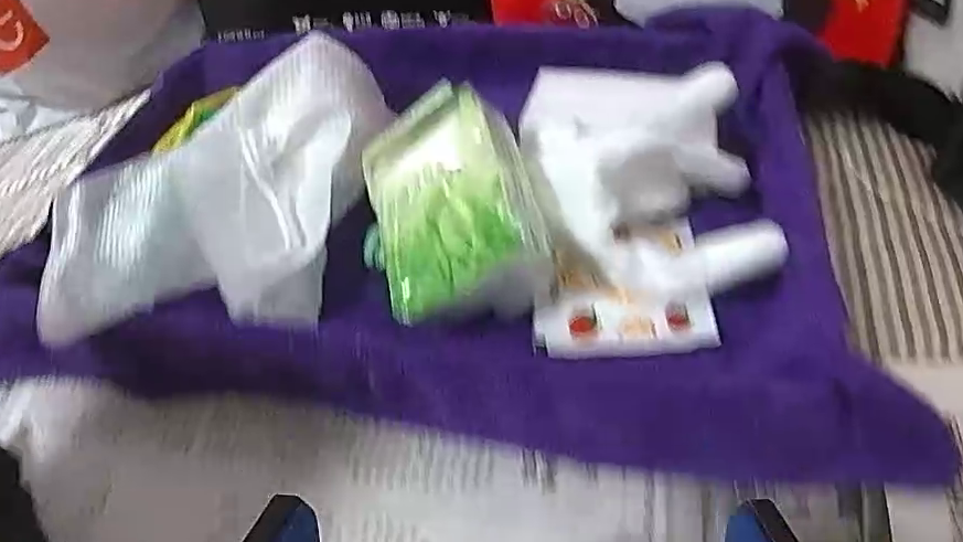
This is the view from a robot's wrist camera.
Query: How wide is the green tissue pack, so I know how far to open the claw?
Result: 6.2 centimeters.
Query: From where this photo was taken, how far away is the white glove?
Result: 23.3 centimeters.
